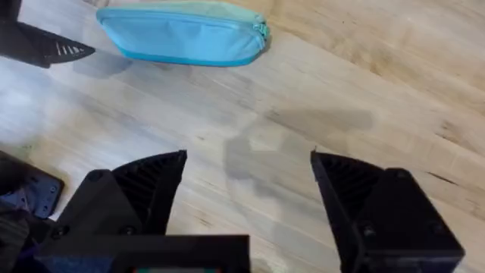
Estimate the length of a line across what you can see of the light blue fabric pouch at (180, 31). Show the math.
Physical span ≈ 22.5 cm
Edges: (103, 28), (268, 36)
Apparent span = √((268 − 103)² + (36 − 28)²) = 165 px
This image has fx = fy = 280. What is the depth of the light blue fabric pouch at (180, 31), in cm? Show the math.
Distance from the camera = focal length × physical span ÷ apparent span = 280 × 22.5 ÷ 165 = 38.2 cm
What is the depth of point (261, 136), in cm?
45.0
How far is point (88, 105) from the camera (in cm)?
46.3
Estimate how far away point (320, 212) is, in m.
0.452
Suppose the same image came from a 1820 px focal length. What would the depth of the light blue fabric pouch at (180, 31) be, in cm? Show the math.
Distance from the camera = focal length × physical span ÷ apparent span = 1820 × 22.5 ÷ 165 = 248.2 cm
